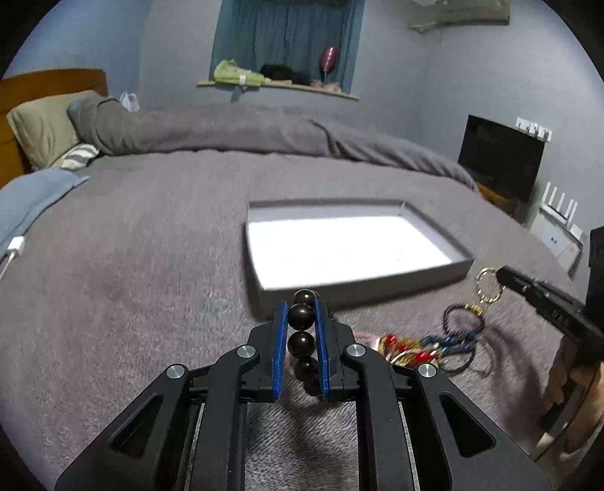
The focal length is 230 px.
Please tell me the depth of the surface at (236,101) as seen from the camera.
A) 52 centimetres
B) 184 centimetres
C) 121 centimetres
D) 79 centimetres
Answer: B)
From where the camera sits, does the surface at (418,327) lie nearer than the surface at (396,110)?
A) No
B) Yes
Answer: B)
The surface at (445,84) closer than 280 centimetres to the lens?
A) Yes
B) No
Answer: A)
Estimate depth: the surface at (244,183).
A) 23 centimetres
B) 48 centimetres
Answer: B)
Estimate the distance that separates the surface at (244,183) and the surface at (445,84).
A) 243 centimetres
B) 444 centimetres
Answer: A)
